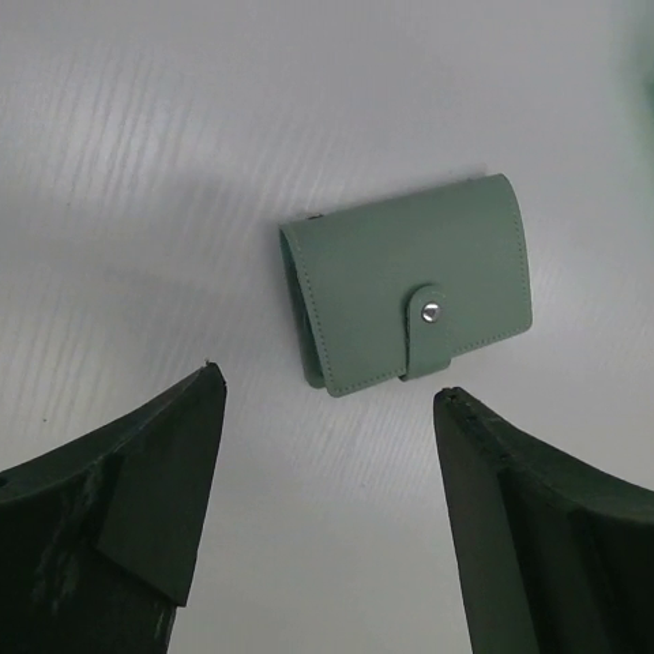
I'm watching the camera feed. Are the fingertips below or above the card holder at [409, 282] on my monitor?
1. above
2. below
2. below
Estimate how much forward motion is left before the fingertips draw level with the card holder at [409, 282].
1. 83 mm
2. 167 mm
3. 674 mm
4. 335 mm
1. 83 mm
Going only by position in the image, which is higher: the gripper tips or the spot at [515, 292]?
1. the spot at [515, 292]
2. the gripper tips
1. the spot at [515, 292]
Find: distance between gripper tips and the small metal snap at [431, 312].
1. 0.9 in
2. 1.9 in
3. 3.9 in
3. 3.9 in
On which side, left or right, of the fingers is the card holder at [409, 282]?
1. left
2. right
2. right
